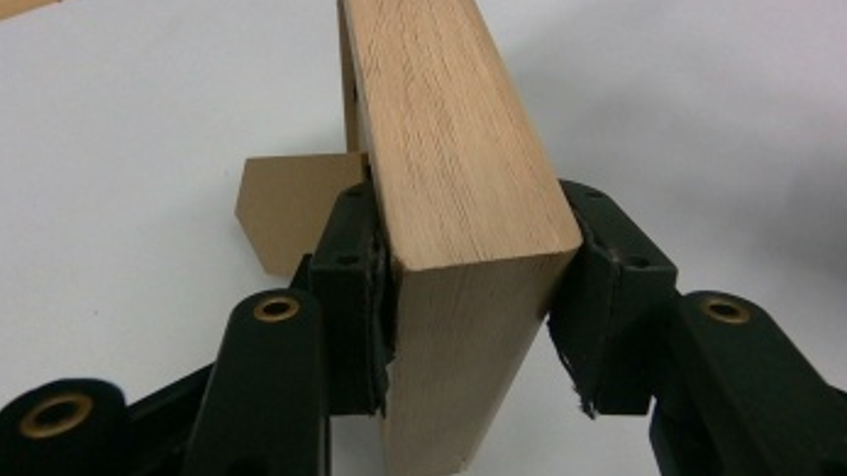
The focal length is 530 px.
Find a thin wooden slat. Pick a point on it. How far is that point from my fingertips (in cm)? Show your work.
Where the fingertips would meet: pixel (467, 217), depth ≈ 11.2 cm
Thin wooden slat: pixel (482, 230), depth ≈ 6.8 cm
Ahead = object depth - fingertip depth = 6.8 - 11.2 = -4.4 cm
Right of the fingertips ≈ -0.2 cm
Down from the fingertips ≈ 0.1 cm
Distance = sqrt(ahead^2 + right^2 + down^2) = sqrt((-4.4)^2 + (-0.2)^2 + 0.1^2) = 4.4 cm
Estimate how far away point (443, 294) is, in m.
0.070
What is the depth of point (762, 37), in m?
0.335
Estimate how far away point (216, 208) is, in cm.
22.5
